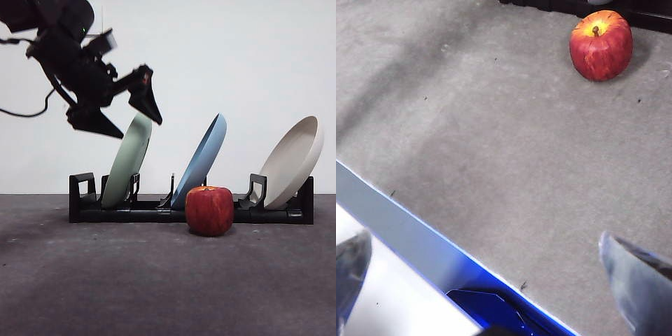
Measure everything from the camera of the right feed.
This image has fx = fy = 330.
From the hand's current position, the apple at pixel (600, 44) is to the right.
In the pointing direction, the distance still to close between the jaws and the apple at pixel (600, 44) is 276 millimeters.
